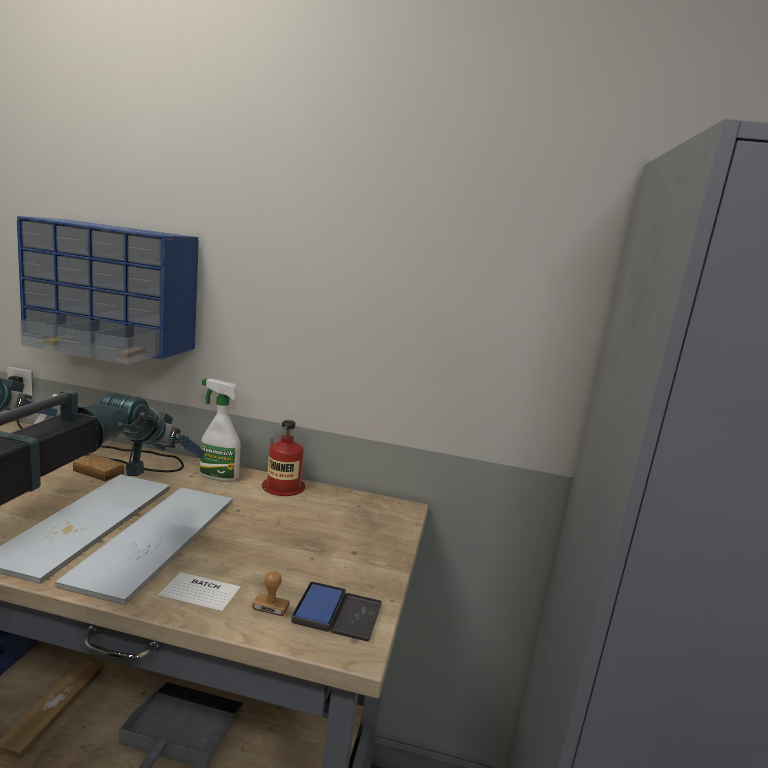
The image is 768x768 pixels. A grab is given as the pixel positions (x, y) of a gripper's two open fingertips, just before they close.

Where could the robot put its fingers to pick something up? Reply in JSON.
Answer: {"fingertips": [[253, 591], [289, 584]]}

